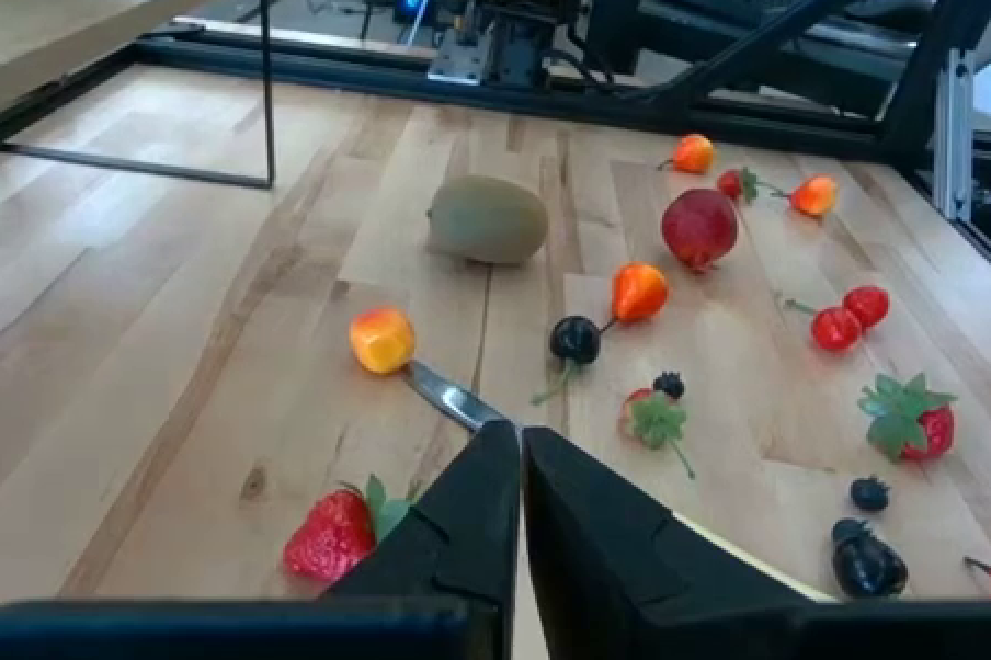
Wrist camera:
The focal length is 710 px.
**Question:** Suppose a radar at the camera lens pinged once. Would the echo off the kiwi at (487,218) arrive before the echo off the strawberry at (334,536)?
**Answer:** no

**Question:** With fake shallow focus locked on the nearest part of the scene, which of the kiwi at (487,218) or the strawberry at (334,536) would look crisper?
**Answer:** the strawberry

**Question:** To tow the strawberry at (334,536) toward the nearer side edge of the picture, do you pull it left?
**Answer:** yes

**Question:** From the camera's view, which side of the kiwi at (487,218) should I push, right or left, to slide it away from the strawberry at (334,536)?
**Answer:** left

